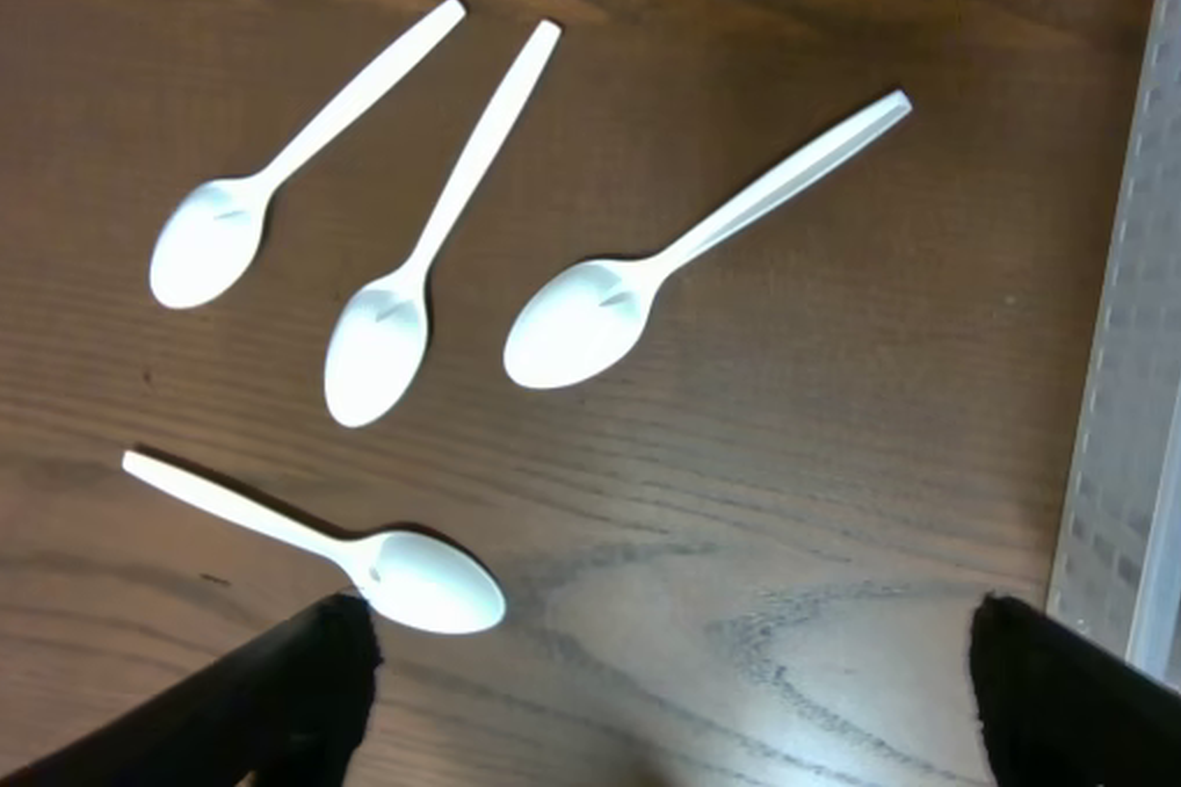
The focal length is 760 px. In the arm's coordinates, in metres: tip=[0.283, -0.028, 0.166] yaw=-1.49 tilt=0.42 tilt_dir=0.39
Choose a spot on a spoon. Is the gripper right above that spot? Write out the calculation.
Spoon: pixel (578, 323)
Spot straight below the gripper: (728, 435)
Offset right in the picture ≈ -0.054 m
Offset up in the picture ≈ 0.039 m
Picture right, in the arm's axes = (cos(yaw), sin(yaw)) = (cos(-1.49), sin(-1.49)) = (0.081, -0.997)
Picture up, in the arm's axes = (-sin(yaw), cos(yaw)) = (0.997, 0.081)
Move = offset right * picture right + offset up * picture up = -0.054 * (0.081, -0.997) + 0.039 * (0.997, 0.081) = (0.035, 0.057) m
Goal = tip + move = (0.283, -0.028) + (0.035, 0.057) = (0.318, 0.029) m
Distance to move = sqrt(0.035^2 + 0.057^2) = 0.067 m
Lined up (within 0.02 m)? 0.067 >= 0.02, so no
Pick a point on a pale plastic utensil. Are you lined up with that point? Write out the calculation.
Pale plastic utensil: pixel (430, 588)
Spot straight below the gripper: (728, 435)
Offset right in the picture ≈ -0.114 m
Offset up in the picture ≈ -0.064 m
Picture right, in the arm's axes = (cos(yaw), sin(yaw)) = (cos(-1.49), sin(-1.49)) = (0.081, -0.997)
Picture up, in the arm's axes = (-sin(yaw), cos(yaw)) = (0.997, 0.081)
Move = offset right * picture right + offset up * picture up = -0.114 * (0.081, -0.997) + (-0.064) * (0.997, 0.081) = (-0.073, 0.108) m
Goal = tip + move = (0.283, -0.028) + (-0.073, 0.108) = (0.210, 0.080) m
Distance to move = sqrt((-0.073)^2 + 0.108^2) = 0.130 m
Lined up (within 0.02 m)? 0.130 >= 0.02, so no
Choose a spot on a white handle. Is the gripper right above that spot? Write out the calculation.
White handle: pixel (430, 31)
Spot straight below the gripper: (728, 435)
Offset right in the picture ≈ -0.111 m
Offset up in the picture ≈ 0.145 m
Picture right, in the arm's axes = (cos(yaw), sin(yaw)) = (cos(-1.49), sin(-1.49)) = (0.081, -0.997)
Picture up, in the arm's axes = (-sin(yaw), cos(yaw)) = (0.997, 0.081)
Move = offset right * picture right + offset up * picture up = -0.111 * (0.081, -0.997) + 0.145 * (0.997, 0.081) = (0.136, 0.122) m
Goal = tip + move = (0.283, -0.028) + (0.136, 0.122) = (0.419, 0.094) m
Distance to move = sqrt(0.136^2 + 0.122^2) = 0.183 m
Lined up (within 0.02 m)? 0.183 >= 0.02, so no
